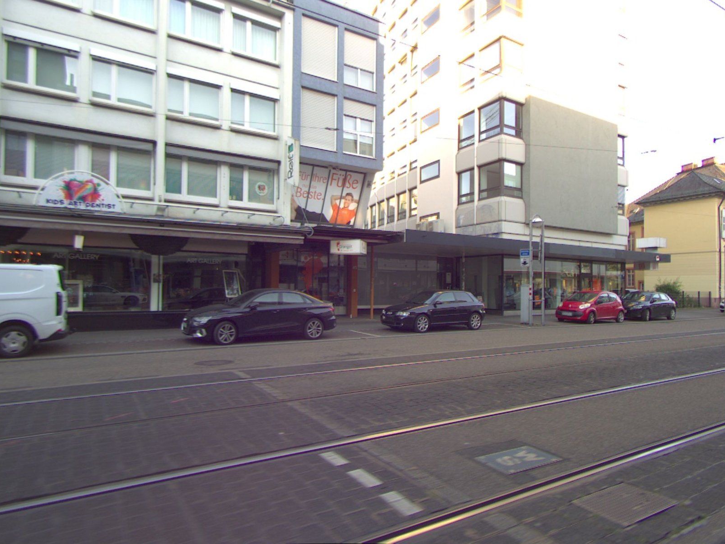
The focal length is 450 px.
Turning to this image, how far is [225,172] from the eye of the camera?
53.7 feet

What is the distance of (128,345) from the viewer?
10.6 m

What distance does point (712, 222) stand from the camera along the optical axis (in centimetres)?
3770

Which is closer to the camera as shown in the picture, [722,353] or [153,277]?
[722,353]

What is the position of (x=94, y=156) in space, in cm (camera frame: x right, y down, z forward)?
(-869, -361, 1412)

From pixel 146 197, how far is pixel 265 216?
14.0 ft

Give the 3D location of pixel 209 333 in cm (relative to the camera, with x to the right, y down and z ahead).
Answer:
(-401, 155, 1149)

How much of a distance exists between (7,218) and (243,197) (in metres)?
7.33

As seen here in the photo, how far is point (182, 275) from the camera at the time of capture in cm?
3161

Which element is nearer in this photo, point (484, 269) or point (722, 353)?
point (722, 353)

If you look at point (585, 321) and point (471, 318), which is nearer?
point (471, 318)

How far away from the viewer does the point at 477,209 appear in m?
25.4

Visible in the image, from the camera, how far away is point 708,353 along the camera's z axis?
952cm

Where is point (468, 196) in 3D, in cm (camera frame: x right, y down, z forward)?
(652, -447, 2787)

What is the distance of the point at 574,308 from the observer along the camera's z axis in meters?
20.8

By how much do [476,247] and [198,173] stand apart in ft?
43.9

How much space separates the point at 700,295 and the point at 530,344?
3598 cm

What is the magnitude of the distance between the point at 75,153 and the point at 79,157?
159 mm

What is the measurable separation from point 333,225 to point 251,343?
6718 millimetres

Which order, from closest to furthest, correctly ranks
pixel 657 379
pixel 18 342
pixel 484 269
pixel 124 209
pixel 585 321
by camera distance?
pixel 657 379 < pixel 18 342 < pixel 124 209 < pixel 585 321 < pixel 484 269

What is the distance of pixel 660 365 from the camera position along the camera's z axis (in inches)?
317

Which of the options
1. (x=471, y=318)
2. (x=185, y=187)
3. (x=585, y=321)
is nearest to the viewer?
(x=185, y=187)

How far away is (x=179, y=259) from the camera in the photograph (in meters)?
25.8
